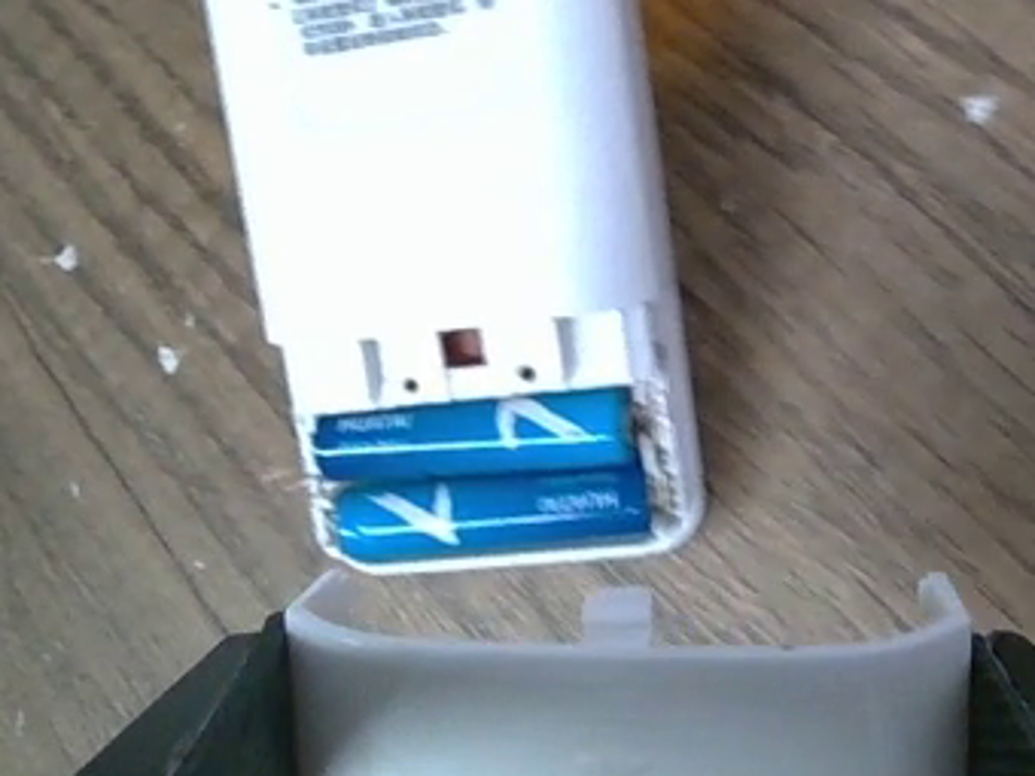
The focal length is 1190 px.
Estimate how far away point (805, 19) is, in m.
0.170
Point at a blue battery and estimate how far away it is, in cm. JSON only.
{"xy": [558, 430], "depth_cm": 15.3}
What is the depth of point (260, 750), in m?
0.083
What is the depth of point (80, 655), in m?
0.205
